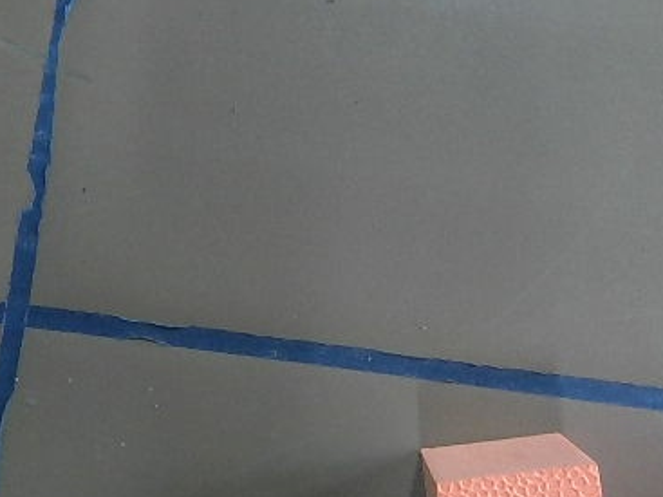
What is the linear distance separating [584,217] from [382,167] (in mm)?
91

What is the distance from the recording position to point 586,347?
0.359 m

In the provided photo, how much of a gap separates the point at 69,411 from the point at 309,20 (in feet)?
0.653

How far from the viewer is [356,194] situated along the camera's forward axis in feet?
1.195

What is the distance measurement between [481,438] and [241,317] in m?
0.116

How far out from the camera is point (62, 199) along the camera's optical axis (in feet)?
1.207

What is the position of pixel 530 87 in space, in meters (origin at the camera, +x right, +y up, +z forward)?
(0.087, 0.071, 0.363)

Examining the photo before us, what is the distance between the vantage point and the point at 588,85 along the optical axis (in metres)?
0.362

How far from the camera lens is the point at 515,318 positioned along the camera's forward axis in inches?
14.19

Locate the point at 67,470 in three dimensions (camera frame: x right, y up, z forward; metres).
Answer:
(-0.113, -0.095, 0.364)

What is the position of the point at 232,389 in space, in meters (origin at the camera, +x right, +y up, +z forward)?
(-0.043, -0.061, 0.363)

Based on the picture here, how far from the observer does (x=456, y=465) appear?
0.322m

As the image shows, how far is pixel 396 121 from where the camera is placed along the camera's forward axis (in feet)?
1.196

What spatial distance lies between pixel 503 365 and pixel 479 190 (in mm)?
77

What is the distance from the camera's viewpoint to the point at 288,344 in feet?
1.191

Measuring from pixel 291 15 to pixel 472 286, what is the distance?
0.143 metres

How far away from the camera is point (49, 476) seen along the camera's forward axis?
0.364 meters

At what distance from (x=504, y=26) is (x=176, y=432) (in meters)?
0.228
